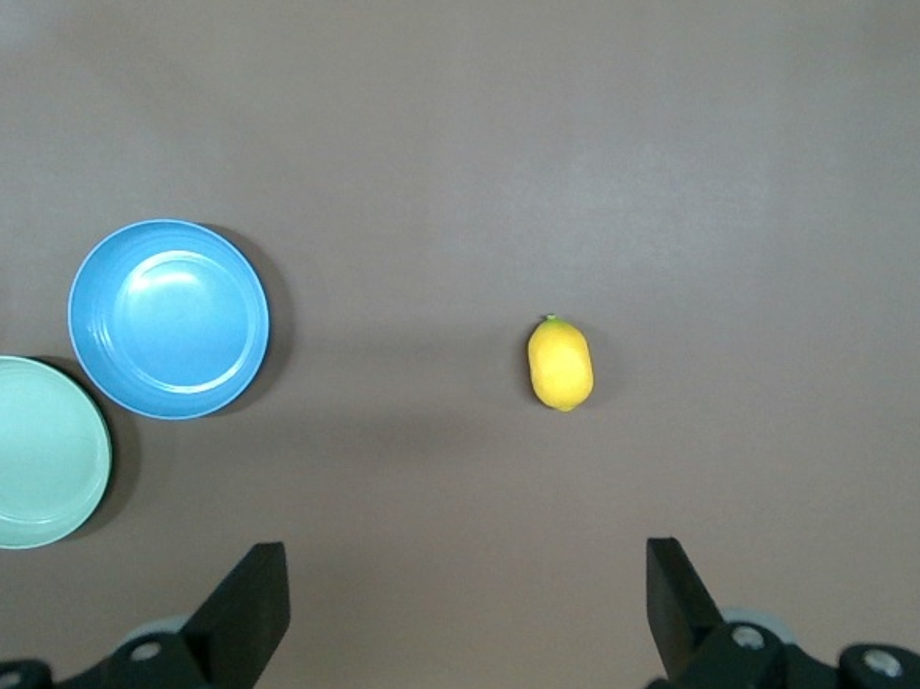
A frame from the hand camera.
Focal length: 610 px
you're the gripper. is the lemon less than 210 mm from your fingertips? Return a boolean.
Answer: false
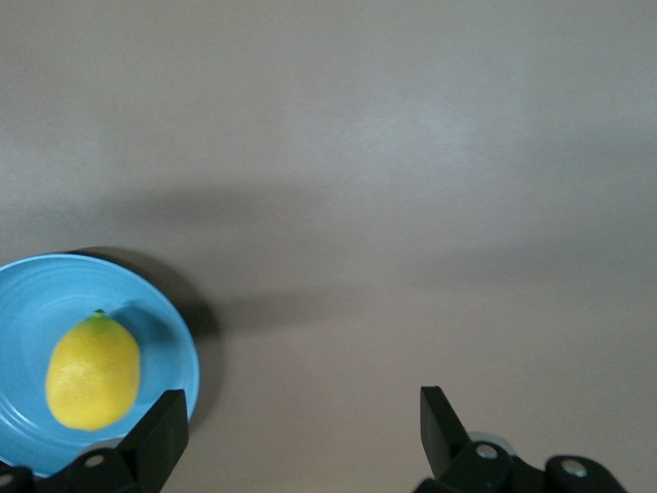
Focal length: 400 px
you're the gripper. is the blue plate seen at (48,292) less than 100 mm from your fingertips? Return a boolean.
Answer: false
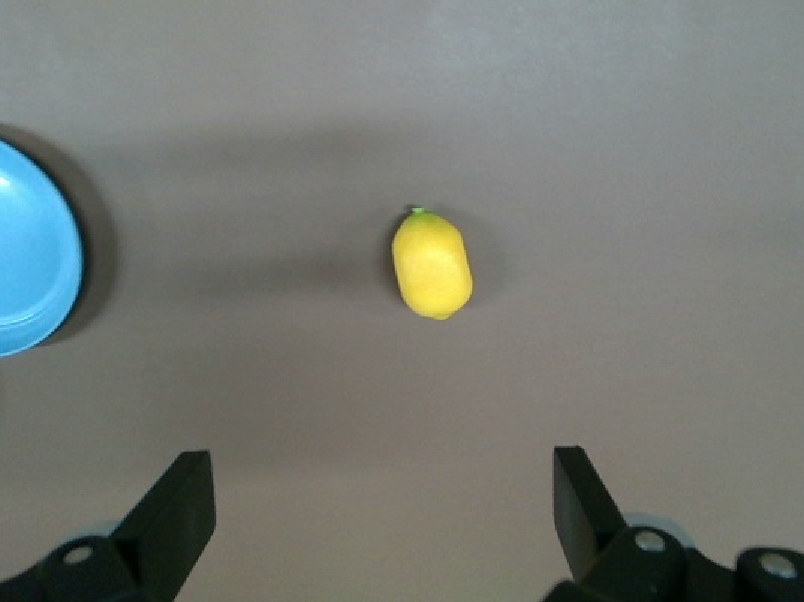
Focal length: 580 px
you're the gripper. is the lemon less than 700 mm from your fingertips? Return a boolean.
Answer: true
